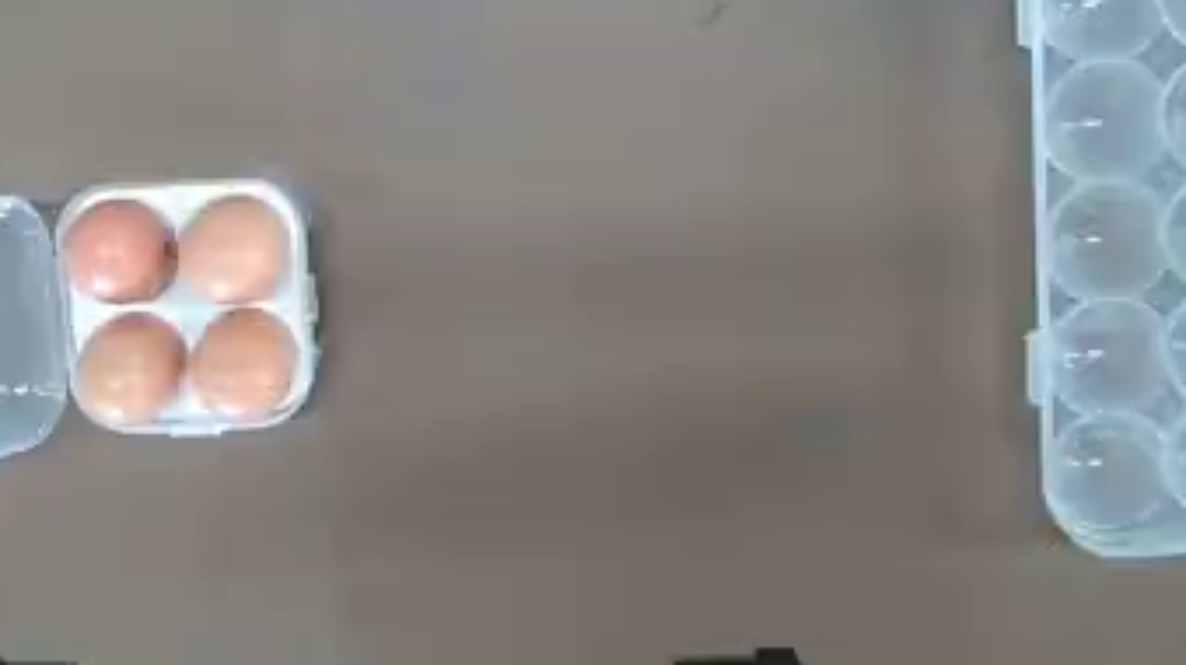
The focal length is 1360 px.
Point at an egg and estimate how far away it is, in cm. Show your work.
Position in the image: (236, 239)
Edges: (180, 250), (288, 250)
Size in pixels = 288 − 180 = 108 px
True size ≈ 4.4 cm
Distance from the camera = focal length × true size / size in pixels = 1360 × 4.4 / 108 = 55.4 cm
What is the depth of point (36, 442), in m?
0.543
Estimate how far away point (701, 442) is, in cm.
58.6
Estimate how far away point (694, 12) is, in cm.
55.7
